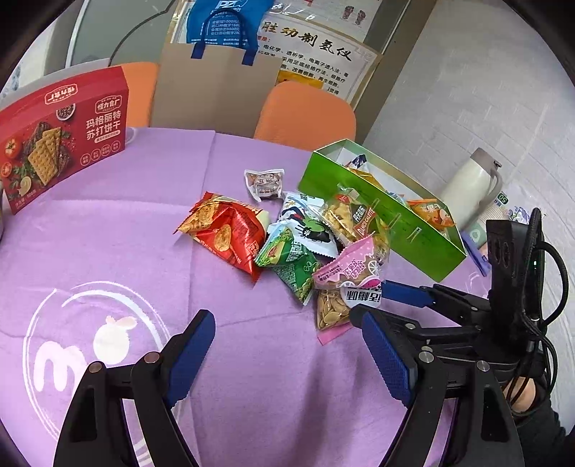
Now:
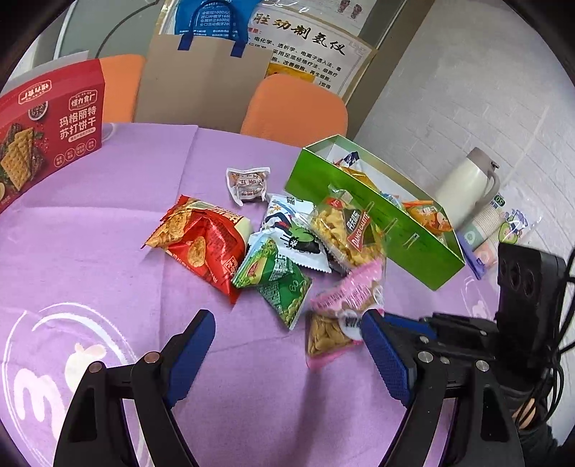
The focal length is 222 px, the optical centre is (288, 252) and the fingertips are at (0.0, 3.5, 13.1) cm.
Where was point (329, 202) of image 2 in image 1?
[337, 198]
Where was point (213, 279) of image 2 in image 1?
[237, 261]
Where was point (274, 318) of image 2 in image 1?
[289, 295]
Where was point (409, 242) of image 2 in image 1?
[413, 235]
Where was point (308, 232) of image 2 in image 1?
[319, 224]
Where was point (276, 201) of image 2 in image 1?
[290, 197]
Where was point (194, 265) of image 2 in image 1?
[220, 250]
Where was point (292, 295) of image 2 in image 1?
[306, 275]
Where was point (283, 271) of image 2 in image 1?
[298, 253]
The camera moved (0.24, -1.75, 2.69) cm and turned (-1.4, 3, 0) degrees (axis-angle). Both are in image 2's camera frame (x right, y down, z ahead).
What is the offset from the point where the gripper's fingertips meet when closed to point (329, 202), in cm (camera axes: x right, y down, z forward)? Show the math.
Match in image 1: (337, 198)
Lens distortion: small
With the camera's turn undone = (337, 198) rotated by (1.4, -3, 0) degrees = (325, 193)
Disparity in y = 193 - 202 = -9 px, too small to triangulate
Depth: about 21.6 cm
Right of the camera = (x - centre x) * depth / focal length = (329 - 288) * 21.6 / 222 = 4.0 cm
Down from the camera = (y - centre y) * depth / focal length = (202 - 252) * 21.6 / 222 = -4.9 cm
From the fingertips = (right, down, depth) - fingertips = (4.0, -4.9, 21.6) - (0.0, 3.5, 13.1) = (4.0, -8.4, 8.5) cm
Would the fingertips close on that exact spot? no
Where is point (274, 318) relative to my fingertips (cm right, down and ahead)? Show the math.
Match in image 1: (289, 295)
Lens distortion: small
With the camera's turn undone = (289, 295) rotated by (1.4, -3, 0) degrees = (277, 289)
Disparity in y = 289 - 318 = -29 px
Pixels from centre = 289 - 252 = 37 px
Depth = (focal length * move down - pixels from centre * move ahead) / disparity = (222 * (-1.75) - 37 * 2.69) / (-29) = (-388.5 - 99.53) / (-29) = -488.03 / (-29) = 16.8 cm
Right of the camera: about -1.1 cm
Down from the camera: about 5.2 cm
From the fingertips = (right, down, depth) - fingertips = (-1.1, 5.2, 16.8) - (0.0, 3.5, 13.1) = (-1.1, 1.7, 3.7) cm
Would the fingertips close on that exact spot? no
